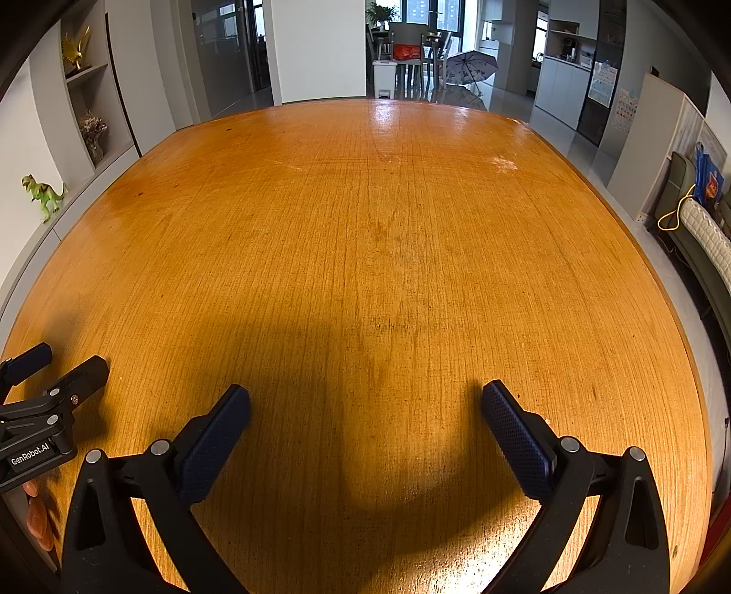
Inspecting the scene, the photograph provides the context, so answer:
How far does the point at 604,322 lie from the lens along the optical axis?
121 millimetres

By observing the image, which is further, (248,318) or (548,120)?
(548,120)

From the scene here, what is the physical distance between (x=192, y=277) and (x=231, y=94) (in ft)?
11.447

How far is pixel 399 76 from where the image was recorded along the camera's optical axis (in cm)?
200.1

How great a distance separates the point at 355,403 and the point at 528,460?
65mm

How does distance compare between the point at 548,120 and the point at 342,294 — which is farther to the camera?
the point at 548,120

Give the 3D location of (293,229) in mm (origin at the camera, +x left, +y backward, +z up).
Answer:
(44, -165, 49)

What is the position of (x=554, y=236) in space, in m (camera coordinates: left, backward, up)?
(-0.138, -0.165, 0.052)

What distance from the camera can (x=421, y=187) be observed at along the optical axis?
19.4 centimetres

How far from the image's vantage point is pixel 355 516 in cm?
7.7

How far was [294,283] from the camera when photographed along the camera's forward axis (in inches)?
5.43

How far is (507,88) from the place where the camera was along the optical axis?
9.460ft

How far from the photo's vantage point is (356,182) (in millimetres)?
198

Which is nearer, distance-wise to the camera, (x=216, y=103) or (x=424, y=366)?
(x=424, y=366)

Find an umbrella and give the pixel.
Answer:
[471, 64]

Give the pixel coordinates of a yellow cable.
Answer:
(673,216)

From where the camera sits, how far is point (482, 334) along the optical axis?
119 mm
